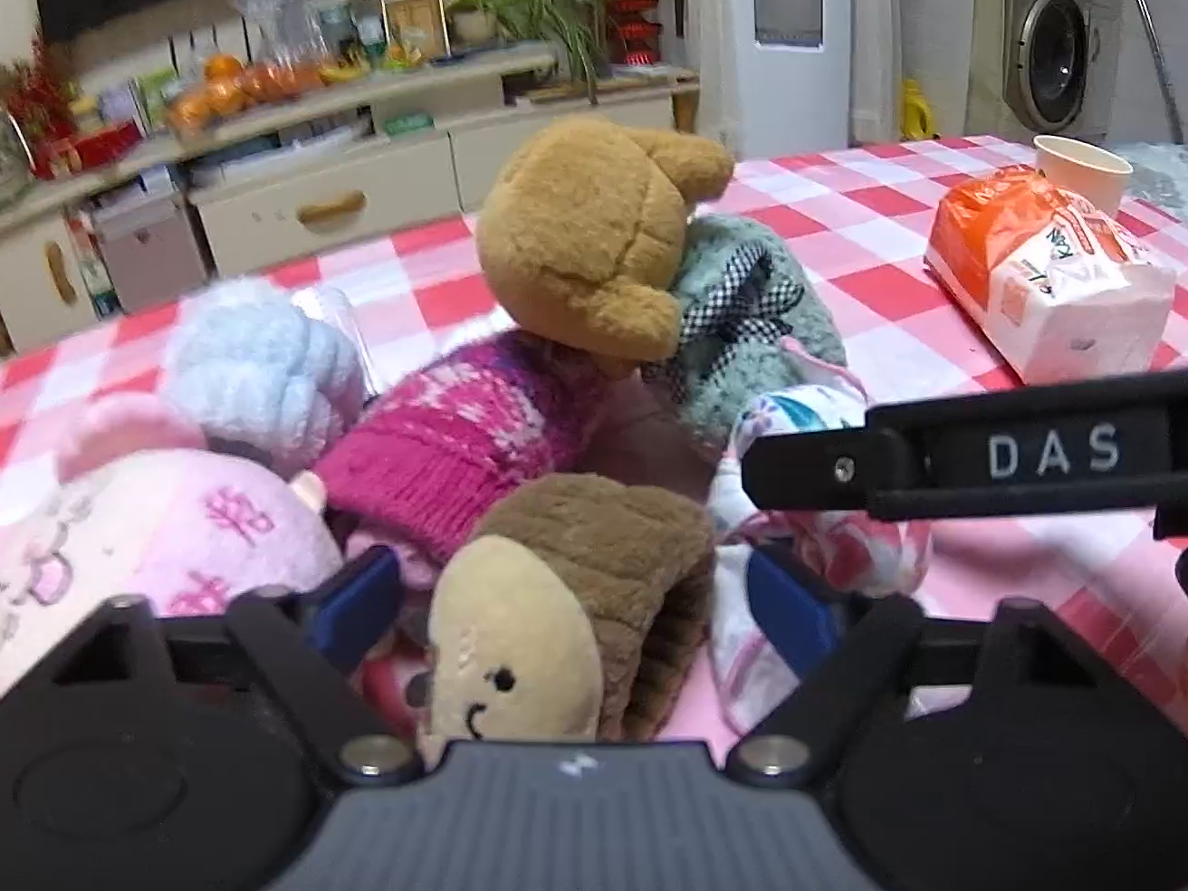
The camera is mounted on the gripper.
With a horizontal ruler's zero at the left edge of the photo, which has the smaller reading, the pink plush at column 170, row 522 or the tan-and-brown plush at column 582, row 219?

the pink plush

Should the camera pan right to bring the pink plush at column 170, row 522 to the centre of the shot?

no

If this photo were converted to a disparity image with closer points shown lighter, which would be lighter, the tan-and-brown plush at column 582, row 219 or the pink plush at column 170, row 522?

the pink plush

If the tan-and-brown plush at column 582, row 219 were moved to exactly where the pink plush at column 170, row 522 is, would it look bigger in the photo?

yes

